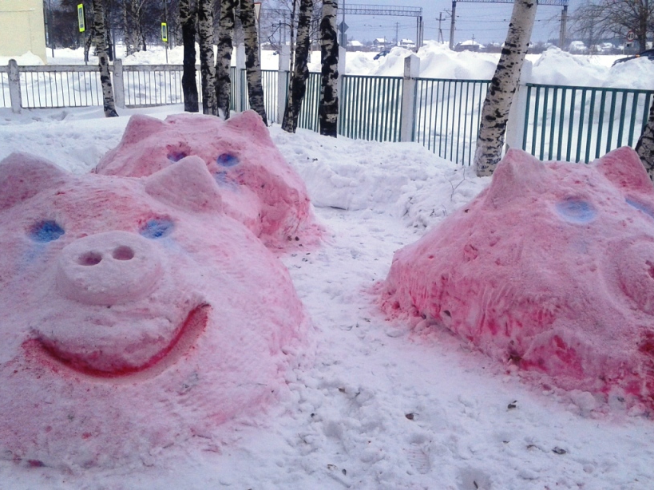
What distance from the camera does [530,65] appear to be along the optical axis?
917 cm

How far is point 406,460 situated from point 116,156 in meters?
4.35

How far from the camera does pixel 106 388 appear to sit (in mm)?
2772

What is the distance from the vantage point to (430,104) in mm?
11456

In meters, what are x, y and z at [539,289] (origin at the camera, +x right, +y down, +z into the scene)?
(1.15, 0.24, 3.45)

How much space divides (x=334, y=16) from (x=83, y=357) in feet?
35.7

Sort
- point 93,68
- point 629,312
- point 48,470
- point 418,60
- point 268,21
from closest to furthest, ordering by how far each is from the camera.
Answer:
1. point 48,470
2. point 629,312
3. point 418,60
4. point 93,68
5. point 268,21

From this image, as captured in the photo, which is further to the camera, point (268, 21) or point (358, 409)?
point (268, 21)

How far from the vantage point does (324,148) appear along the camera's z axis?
11.0 metres

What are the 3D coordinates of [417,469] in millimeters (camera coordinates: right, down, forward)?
(401, 997, 2835)

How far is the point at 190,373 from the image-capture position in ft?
9.67

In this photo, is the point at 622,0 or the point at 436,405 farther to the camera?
the point at 622,0

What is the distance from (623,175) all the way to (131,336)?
3235 mm

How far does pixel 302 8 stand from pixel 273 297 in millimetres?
10876

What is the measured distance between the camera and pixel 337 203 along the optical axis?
8562 millimetres

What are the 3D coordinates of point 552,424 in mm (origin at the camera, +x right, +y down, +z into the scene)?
(1125, 895, 3170)

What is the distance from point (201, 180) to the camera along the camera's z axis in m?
3.84

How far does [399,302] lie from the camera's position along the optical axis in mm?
4580

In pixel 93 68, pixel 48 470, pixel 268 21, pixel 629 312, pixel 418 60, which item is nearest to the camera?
pixel 48 470

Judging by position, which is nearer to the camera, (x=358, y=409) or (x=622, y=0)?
(x=358, y=409)

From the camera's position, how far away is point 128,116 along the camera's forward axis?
1528 centimetres

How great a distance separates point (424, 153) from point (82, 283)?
8050 millimetres

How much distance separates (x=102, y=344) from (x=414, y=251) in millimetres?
2474
